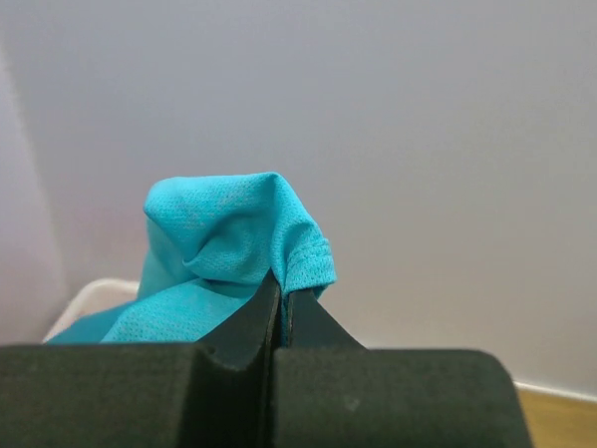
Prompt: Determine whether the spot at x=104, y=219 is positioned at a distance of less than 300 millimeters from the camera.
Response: no

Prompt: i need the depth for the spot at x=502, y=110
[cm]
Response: ~43 centimeters

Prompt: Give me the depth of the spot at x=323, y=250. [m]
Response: ~0.13 meters

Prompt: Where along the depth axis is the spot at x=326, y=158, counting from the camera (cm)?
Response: ~48 centimeters

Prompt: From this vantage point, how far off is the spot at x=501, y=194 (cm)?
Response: ~50 centimeters

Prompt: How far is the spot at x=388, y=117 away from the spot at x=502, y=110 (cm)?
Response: ~13 centimeters

